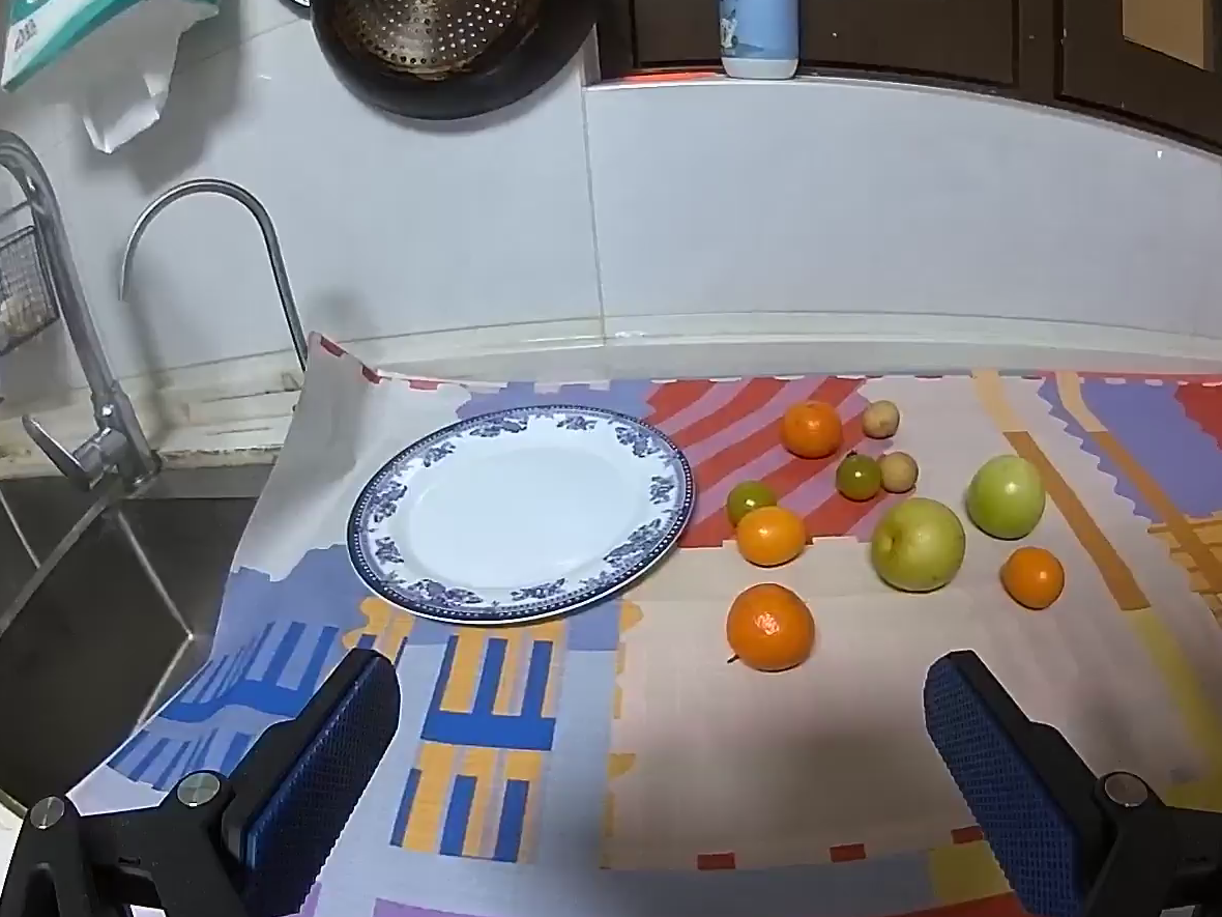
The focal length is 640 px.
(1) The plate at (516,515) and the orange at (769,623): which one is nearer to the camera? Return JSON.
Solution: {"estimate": "orange"}
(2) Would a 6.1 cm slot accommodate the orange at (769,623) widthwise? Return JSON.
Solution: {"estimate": true}
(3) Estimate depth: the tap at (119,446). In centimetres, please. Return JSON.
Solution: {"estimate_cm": 46.1}
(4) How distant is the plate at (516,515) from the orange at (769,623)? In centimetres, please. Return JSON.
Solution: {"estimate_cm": 18.8}
